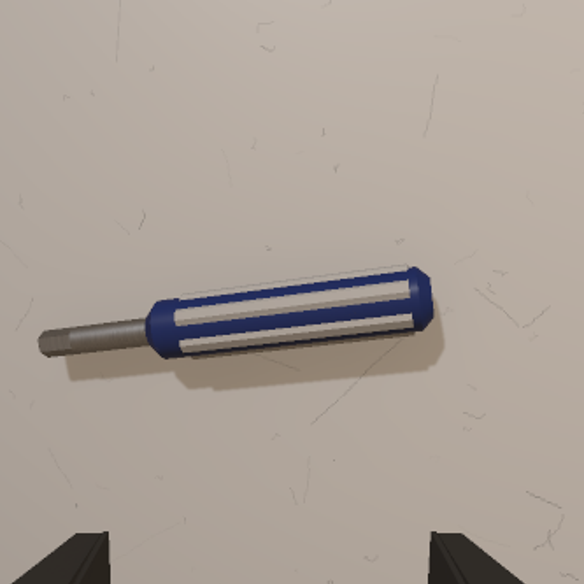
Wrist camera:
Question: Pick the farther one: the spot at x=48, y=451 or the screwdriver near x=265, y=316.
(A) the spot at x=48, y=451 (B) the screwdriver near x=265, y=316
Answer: A

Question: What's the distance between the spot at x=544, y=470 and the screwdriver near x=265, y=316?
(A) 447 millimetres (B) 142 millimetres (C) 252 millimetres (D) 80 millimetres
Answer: D

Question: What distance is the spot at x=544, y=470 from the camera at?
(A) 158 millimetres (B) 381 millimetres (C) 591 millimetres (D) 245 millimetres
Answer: A

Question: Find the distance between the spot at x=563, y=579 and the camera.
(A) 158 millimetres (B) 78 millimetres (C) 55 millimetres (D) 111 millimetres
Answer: A

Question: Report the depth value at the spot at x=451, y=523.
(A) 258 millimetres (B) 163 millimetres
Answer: B

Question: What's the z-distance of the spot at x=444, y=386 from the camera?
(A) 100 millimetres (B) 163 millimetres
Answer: B

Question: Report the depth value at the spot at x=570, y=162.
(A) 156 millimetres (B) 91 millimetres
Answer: A

